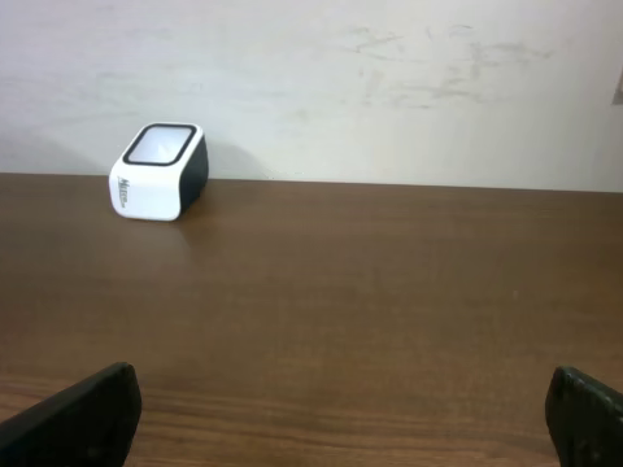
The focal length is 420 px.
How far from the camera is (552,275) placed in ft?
1.360

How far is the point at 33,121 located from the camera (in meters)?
0.647

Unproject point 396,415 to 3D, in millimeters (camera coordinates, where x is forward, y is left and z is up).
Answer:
(282, -58, -124)

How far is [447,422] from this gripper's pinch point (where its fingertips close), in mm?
219

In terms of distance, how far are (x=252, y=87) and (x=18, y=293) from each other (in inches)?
14.41

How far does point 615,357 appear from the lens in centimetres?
31.7

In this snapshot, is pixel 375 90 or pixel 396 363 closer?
pixel 396 363

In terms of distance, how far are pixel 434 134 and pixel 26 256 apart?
52.1 cm

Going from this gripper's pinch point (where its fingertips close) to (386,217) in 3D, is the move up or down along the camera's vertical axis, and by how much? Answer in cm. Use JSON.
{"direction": "up", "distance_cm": 5.5}

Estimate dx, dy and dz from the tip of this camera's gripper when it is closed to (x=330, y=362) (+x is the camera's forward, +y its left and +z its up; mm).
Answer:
(231, -8, -65)

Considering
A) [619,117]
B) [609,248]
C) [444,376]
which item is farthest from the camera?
[619,117]

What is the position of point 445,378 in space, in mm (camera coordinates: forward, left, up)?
(307, -101, -108)

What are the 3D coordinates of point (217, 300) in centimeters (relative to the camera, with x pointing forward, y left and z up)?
(39.7, 8.6, -6.2)

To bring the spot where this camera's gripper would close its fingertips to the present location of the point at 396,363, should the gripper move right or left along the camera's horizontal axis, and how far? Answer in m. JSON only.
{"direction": "right", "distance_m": 0.060}

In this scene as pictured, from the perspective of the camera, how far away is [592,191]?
0.600 m

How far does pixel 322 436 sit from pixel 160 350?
5.92 inches

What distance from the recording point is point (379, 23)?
529 mm

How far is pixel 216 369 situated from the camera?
0.324 metres

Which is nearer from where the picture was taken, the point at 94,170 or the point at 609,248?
the point at 609,248

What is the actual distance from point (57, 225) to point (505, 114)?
1.958ft

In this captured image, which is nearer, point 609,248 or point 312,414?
point 312,414

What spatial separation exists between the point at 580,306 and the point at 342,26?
42.7 centimetres

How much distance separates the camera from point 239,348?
34.2 cm

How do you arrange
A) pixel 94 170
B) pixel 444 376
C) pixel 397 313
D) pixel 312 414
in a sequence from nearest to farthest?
pixel 312 414, pixel 444 376, pixel 397 313, pixel 94 170

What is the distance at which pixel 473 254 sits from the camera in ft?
1.483

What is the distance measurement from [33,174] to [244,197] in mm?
352

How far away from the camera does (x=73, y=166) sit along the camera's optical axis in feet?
2.224
